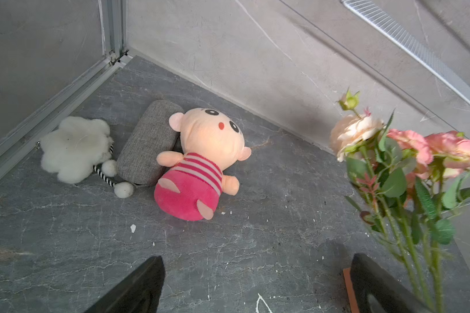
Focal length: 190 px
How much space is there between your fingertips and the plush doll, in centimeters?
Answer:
21.3 centimetres
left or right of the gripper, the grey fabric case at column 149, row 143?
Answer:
left
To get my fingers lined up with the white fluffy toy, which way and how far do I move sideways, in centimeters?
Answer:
23.7 centimetres to the left
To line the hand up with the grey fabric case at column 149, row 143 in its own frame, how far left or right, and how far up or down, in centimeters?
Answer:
16.7 centimetres to the left, then 2.8 centimetres down
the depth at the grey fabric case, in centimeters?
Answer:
30.0 centimetres
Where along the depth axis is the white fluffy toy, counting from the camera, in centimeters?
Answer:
25.2 centimetres
